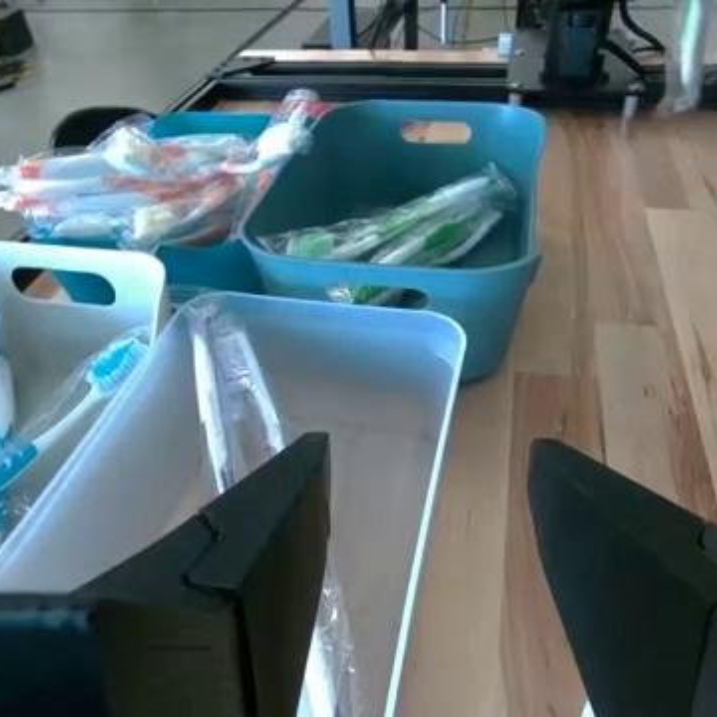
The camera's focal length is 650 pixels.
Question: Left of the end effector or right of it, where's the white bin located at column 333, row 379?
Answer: left

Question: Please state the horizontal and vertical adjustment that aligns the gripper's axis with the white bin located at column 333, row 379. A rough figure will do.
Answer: 0.03m left; 0.06m down

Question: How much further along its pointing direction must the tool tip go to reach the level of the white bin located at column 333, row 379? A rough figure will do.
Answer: approx. 0.19m

